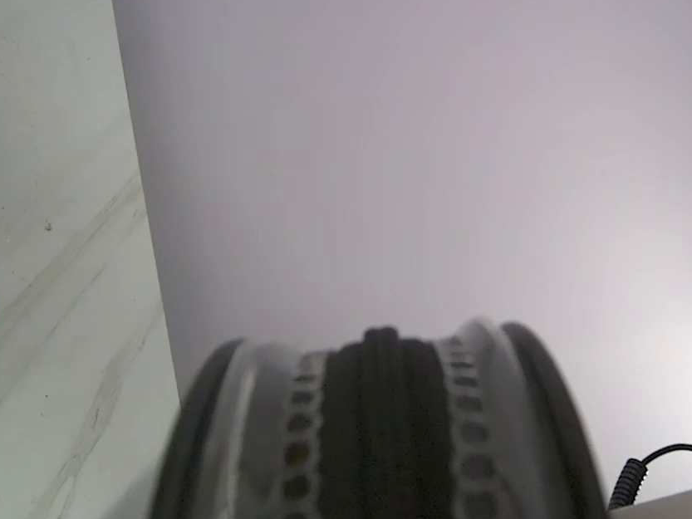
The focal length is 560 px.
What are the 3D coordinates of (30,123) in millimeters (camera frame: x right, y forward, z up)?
(-270, 516, 111)

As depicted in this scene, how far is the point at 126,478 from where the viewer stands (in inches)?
23.14

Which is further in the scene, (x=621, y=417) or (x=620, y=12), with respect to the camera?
(x=621, y=417)

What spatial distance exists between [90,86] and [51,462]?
0.35m

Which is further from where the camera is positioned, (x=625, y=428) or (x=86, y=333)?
(x=625, y=428)

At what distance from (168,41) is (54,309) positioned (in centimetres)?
38.8

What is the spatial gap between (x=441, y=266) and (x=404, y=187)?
0.11 m

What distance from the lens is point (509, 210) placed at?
725 millimetres

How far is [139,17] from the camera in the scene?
753 millimetres

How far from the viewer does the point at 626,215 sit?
2.319 ft

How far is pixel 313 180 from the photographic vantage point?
75.0 cm

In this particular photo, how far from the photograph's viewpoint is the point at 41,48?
1.781 feet

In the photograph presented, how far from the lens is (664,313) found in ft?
2.34

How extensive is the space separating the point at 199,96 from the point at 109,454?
16.55 inches

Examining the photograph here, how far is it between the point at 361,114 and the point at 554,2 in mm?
283

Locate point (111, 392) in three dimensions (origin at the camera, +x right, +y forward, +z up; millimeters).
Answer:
(-226, 584, -121)

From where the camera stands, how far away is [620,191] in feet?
2.31

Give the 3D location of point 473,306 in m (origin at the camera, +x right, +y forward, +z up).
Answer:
(0.174, 0.744, -0.058)

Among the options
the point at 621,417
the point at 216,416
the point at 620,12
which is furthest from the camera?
the point at 621,417

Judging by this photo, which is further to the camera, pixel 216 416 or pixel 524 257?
pixel 524 257

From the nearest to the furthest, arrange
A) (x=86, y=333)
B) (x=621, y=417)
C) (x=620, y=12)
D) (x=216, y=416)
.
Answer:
(x=216, y=416) → (x=86, y=333) → (x=620, y=12) → (x=621, y=417)

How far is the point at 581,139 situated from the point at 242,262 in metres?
0.47

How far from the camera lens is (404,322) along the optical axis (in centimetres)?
75.7
